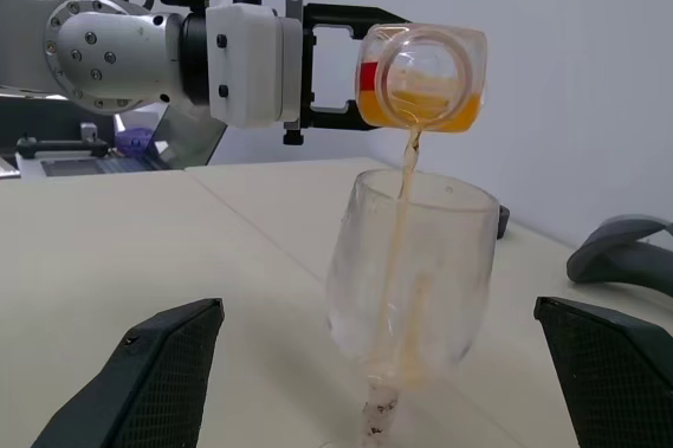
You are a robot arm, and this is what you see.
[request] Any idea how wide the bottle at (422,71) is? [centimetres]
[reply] ~5.6 cm.
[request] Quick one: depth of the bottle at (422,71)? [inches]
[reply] ~7.9 in.
